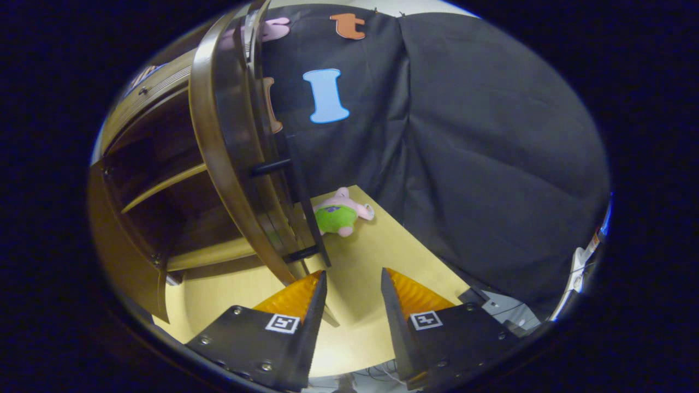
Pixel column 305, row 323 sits 6.2 cm from the camera.
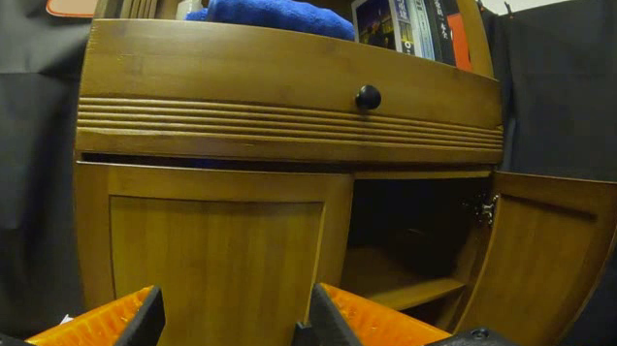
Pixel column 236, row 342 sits 29.8 cm from the camera.
